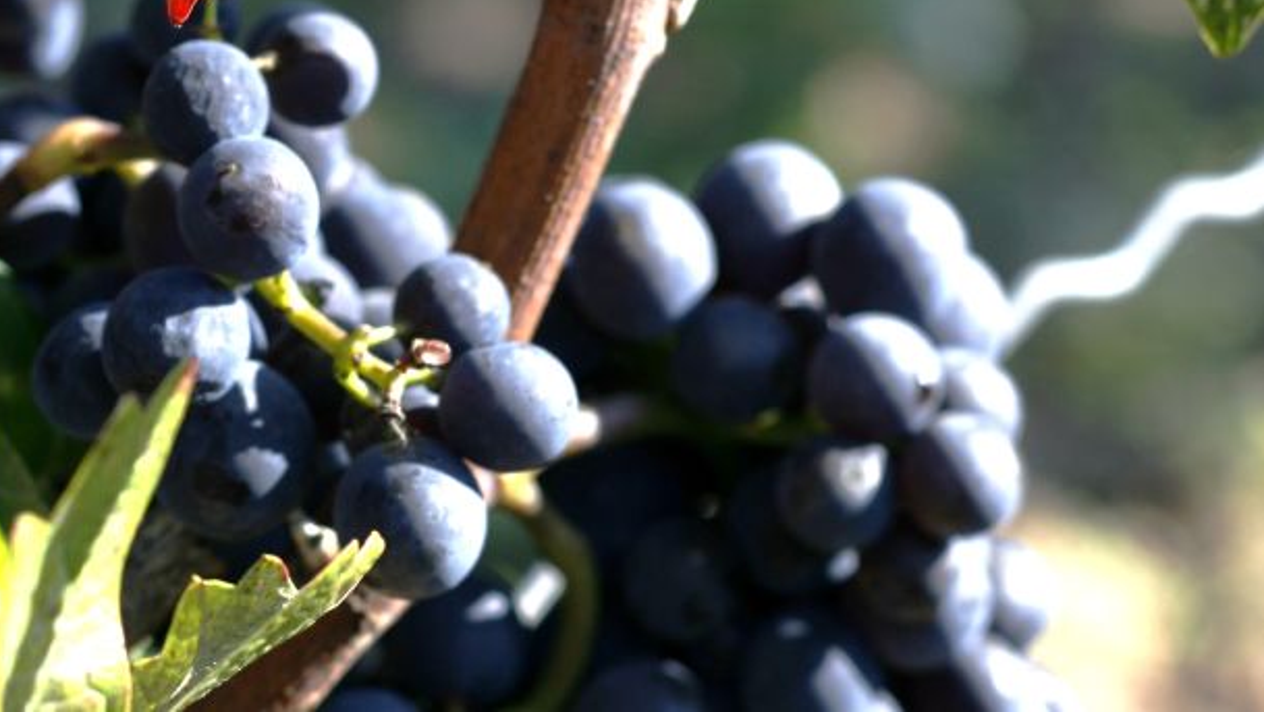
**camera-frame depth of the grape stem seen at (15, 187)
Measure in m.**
0.286 m

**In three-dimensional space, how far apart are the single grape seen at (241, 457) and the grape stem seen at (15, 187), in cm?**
3.2 cm

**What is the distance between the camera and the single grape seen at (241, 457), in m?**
0.279 m

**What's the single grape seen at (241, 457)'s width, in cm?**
1.5 cm

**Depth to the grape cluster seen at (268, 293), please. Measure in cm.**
27.8 cm

